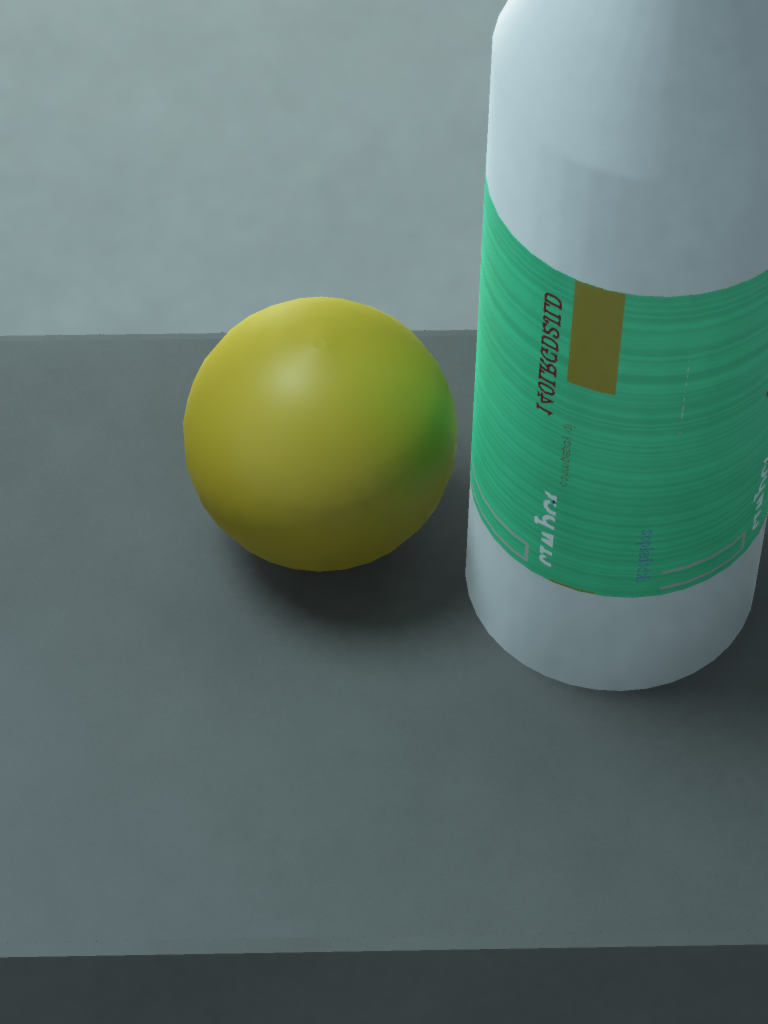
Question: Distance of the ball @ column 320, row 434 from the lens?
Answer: 787 mm

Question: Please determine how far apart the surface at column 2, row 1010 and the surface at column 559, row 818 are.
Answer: 145 mm

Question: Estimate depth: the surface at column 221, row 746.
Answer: 805 mm

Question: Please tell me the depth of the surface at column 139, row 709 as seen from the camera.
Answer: 811 mm

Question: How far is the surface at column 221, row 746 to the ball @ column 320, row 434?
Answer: 84 mm

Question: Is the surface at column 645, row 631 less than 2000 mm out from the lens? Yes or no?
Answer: yes

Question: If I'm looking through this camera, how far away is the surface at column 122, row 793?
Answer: 796 mm

